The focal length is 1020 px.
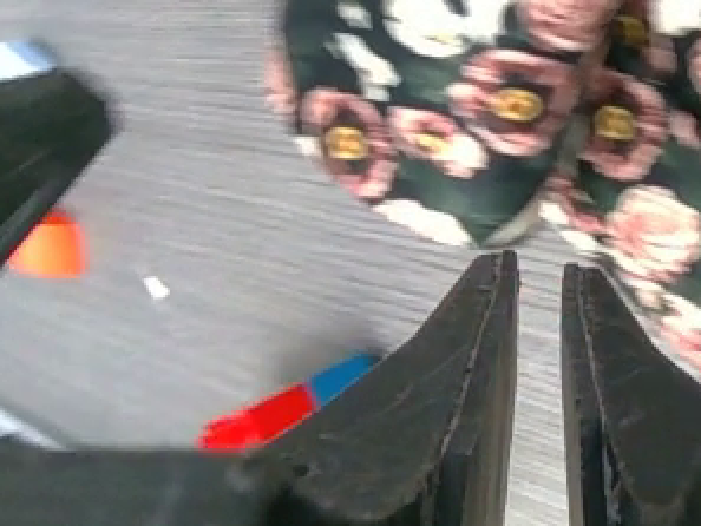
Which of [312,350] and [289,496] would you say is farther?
[312,350]

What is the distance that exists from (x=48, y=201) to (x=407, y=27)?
0.068 metres

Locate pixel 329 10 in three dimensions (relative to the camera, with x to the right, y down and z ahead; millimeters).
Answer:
(-4, -49, 200)

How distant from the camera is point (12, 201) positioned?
0.166 metres

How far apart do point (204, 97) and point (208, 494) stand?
31.7 cm

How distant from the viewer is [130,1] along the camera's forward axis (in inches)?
14.30

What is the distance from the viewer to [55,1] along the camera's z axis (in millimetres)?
405

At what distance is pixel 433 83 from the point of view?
190 mm

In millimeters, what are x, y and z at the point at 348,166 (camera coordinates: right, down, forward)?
(0, -21, 218)

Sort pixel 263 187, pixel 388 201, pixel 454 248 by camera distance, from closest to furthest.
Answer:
pixel 388 201 → pixel 454 248 → pixel 263 187

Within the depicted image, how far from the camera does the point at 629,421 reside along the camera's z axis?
86mm

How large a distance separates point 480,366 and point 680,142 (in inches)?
4.41

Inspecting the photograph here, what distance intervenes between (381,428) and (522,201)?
0.399 ft

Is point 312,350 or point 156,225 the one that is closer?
point 312,350

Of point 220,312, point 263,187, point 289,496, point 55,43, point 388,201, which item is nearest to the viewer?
point 289,496

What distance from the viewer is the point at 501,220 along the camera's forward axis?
8.06 inches

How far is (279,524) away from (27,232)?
0.443 ft

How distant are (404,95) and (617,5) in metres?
0.046

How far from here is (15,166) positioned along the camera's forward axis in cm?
16.3

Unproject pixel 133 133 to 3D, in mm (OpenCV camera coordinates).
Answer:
(-77, -48, 391)

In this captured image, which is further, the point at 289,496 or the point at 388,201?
the point at 388,201

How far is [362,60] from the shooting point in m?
0.200

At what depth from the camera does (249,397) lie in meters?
0.386
